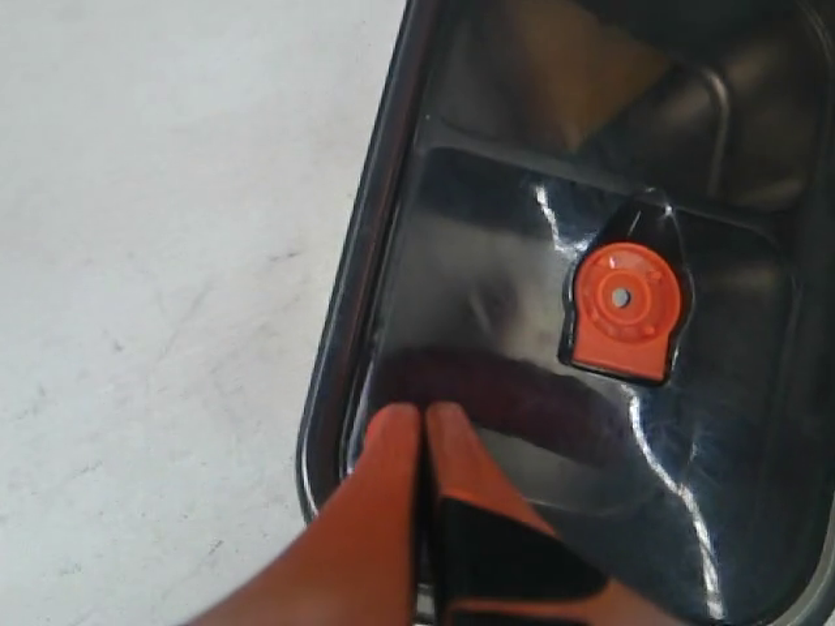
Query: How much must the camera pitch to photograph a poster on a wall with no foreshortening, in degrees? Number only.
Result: 82
